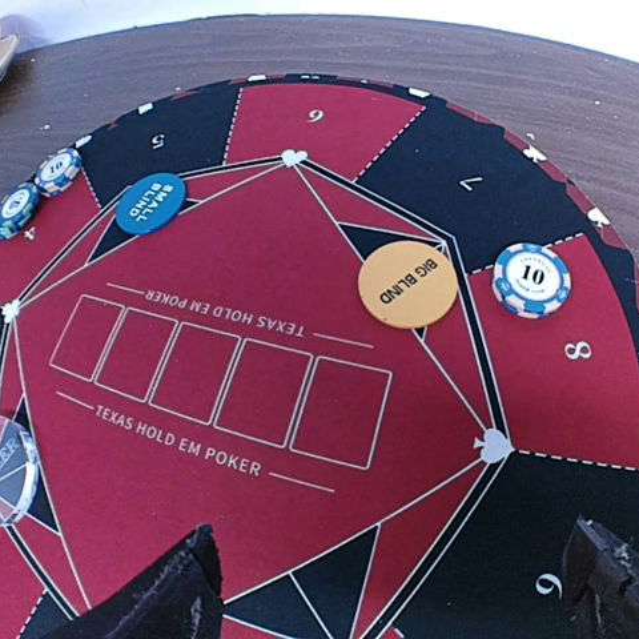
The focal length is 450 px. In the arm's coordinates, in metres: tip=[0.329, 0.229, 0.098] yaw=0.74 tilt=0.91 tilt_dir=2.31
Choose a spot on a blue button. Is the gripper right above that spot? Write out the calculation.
Blue button: pixel (152, 203)
Spot straight below the gripper: (396, 551)
Error right in the picture ≈ -0.147 m
Error up in the picture ≈ 0.184 m
Picture right, in the arm's axes = (cos(yaw), sin(yaw)) = (cos(0.74), sin(0.74)) = (0.738, 0.674)
Picture up, in the arm's axes = (-sin(yaw), cos(yaw)) = (-0.674, 0.738)
Move = error right · picture right + error up · picture up = -0.147 · (0.738, 0.674) + 0.184 · (-0.674, 0.738) = (-0.233, 0.037) m
New position = tip + move = (0.329, 0.229) + (-0.233, 0.037) = (0.096, 0.266) m
Length of the move = √((-0.233)² + 0.037²) = 0.236 m
Lined up (within 0.02 m)? 0.236 ≥ 0.02, so no
